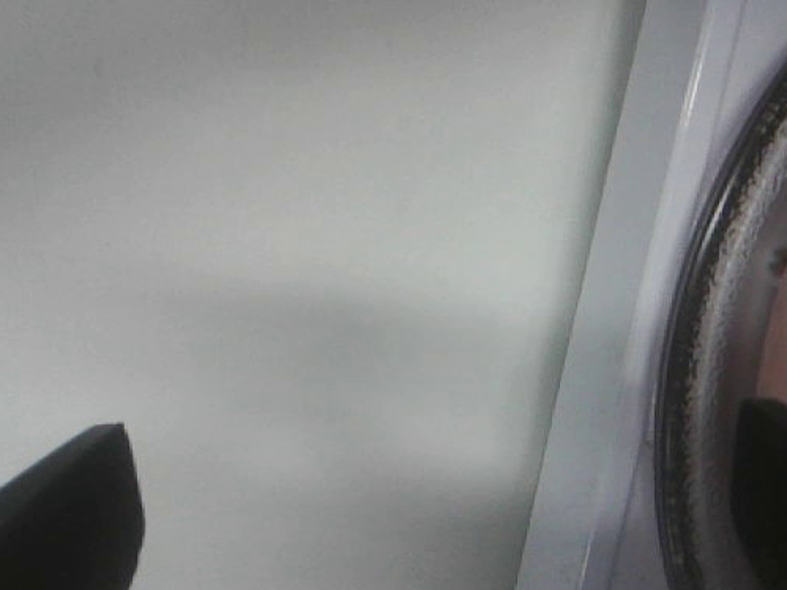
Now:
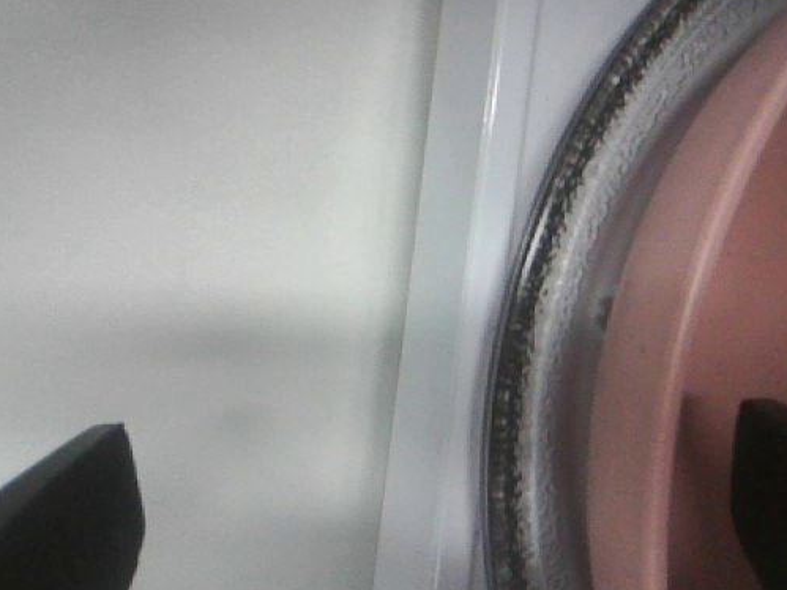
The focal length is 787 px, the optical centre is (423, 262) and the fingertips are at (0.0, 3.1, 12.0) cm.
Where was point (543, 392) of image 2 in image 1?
[717, 335]
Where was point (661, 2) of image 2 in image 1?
out of view
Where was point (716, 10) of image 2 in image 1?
out of view
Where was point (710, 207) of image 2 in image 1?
out of view
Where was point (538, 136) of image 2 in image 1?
[736, 99]
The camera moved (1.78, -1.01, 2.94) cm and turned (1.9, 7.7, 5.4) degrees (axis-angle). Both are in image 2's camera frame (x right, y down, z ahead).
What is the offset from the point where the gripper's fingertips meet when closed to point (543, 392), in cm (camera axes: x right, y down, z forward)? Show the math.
In image 1: (717, 335)
Lens distortion: small
With the camera's turn undone = (717, 335) rotated by (-1.9, -7.7, -5.4) degrees = (609, 336)
Parallax in x = 609 - 543 = 66 px
Pixels from centre = 609 - 423 = 186 px
Depth = (focal length * move right - pixels from centre * move ahead) / parallax = (787 * 1.78 - 186 * 2.94) / 66 = (1400.86 - 546.84) / 66 = 854.02 / 66 = 12.9 cm
Right of the camera = (x - centre x) * depth / focal length = (543 - 423) * 12.9 / 787 = 2.0 cm
Down from the camera = (y - centre y) * depth / focal length = (392 - 262) * 12.9 / 787 = 2.1 cm
Offset = (right, down, depth) - fingertips = (2.0, 2.1, 12.9) - (0.0, 3.1, 12.0) = (2.0, -1.0, 0.9) cm
Is that point where the fingertips would close? maybe
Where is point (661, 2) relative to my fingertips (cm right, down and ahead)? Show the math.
In image 1: out of view, so can't triangulate
Depth by eye ≈ 14.1 cm
Right of the camera = (x - centre x) * depth / focal length = (661 - 423) * 14.1 / 787 = 4.3 cm
Down from the camera = (y - centre y) * depth / focal length = (2 - 262) * 14.1 / 787 = -4.7 cm
Offset = (right, down, depth) - fingertips = (4.3, -4.7, 14.1) - (0.0, 3.1, 12.0) = (4.3, -7.8, 2.1) cm
Is that point where the fingertips would close? no
